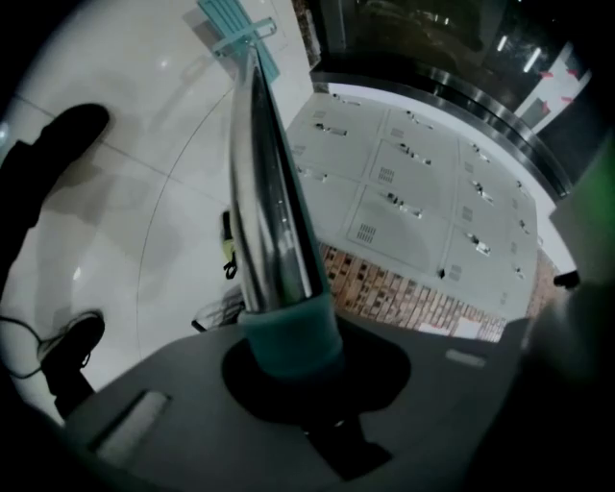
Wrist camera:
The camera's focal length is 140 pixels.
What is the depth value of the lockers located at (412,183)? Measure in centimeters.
about 51.6 cm
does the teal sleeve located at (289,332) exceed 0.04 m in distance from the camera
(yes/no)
yes
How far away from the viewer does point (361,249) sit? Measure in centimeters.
about 53.5 cm
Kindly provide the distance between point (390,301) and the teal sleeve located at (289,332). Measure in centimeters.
about 101.5 cm
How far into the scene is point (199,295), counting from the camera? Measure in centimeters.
about 57.4 cm
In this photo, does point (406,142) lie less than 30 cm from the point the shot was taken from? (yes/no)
no
